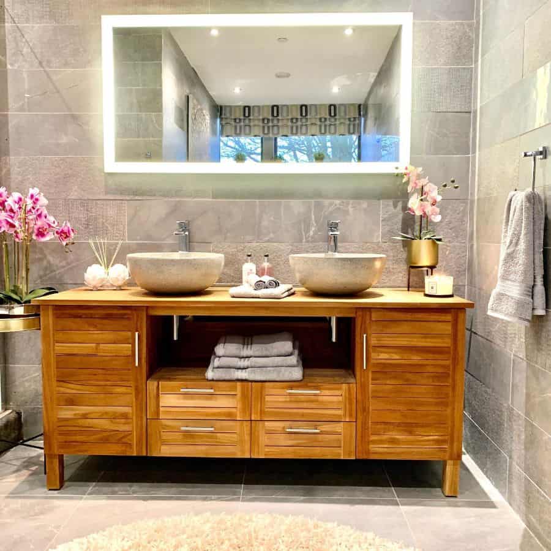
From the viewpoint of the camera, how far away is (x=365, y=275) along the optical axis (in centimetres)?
220

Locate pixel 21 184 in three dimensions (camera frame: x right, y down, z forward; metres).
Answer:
(-1.27, -0.45, 2.71)

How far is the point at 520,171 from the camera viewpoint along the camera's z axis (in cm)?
209

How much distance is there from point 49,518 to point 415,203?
6.51 feet

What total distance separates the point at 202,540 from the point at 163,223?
1489 mm

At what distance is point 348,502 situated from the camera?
7.07ft

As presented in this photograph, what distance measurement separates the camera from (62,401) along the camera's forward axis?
2217 mm

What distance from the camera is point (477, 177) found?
2.56m

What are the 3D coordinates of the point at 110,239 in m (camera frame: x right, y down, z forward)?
(-0.83, -0.18, 2.72)

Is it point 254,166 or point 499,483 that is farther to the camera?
point 254,166

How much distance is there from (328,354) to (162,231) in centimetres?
103

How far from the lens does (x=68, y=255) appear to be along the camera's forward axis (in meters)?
2.72

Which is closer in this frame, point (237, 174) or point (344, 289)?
point (344, 289)

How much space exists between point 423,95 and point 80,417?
213 cm

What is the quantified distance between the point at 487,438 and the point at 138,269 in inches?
65.2

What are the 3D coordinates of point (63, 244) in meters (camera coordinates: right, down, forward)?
(-1.00, -0.15, 2.57)

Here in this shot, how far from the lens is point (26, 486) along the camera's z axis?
2.29m

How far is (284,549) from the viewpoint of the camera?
1775mm

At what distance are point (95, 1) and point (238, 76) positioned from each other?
0.78 m

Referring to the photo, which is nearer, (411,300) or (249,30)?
(411,300)

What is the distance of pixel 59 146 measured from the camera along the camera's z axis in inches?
106
